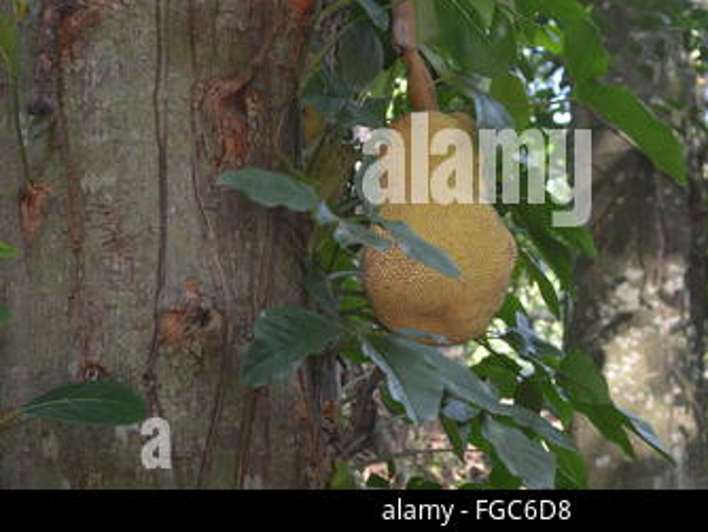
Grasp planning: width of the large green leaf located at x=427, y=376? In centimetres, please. About 7.9 centimetres
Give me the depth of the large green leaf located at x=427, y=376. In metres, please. About 2.095 metres
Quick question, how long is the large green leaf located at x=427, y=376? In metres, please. About 0.172 metres
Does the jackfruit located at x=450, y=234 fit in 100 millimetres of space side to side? No
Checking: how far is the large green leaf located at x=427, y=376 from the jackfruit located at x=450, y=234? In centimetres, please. About 29.3 centimetres
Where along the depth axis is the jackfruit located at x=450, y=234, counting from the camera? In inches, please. About 92.3 inches
